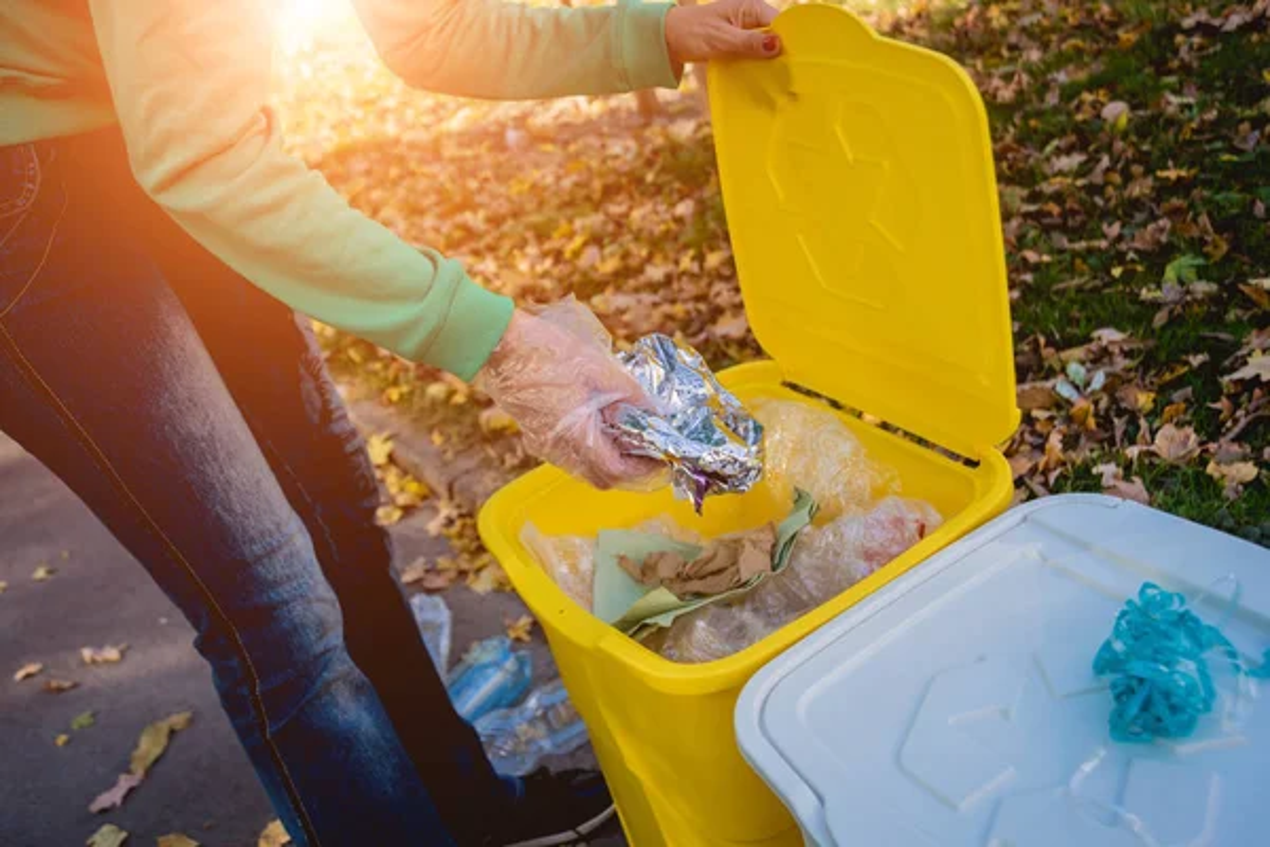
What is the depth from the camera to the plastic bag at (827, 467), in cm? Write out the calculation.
Edges: (764, 478), (885, 478)
True size parallel to the image plane ≈ 19.3 cm
Apparent size = 885 - 764 = 121 px
Focal length ≈ 1020 px
Depth = focal length · true size / apparent size = 1020 · 19.3 / 121 = 162.7 cm
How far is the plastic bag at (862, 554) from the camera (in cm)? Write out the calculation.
Edges: (789, 586), (926, 503)
True size parallel to the image plane ≈ 22.7 cm
Apparent size = √((926 - 789)² + (586 - 503)²) = 160 px
Depth = focal length · true size / apparent size = 1020 · 22.7 / 160 = 144.7 cm
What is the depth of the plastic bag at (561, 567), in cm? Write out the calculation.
Edges: (521, 528), (592, 600)
True size parallel to the image plane ≈ 15.3 cm
Apparent size = √((592 - 521)² + (600 - 528)²) = 101 px
Depth = focal length · true size / apparent size = 1020 · 15.3 / 101 = 154.5 cm
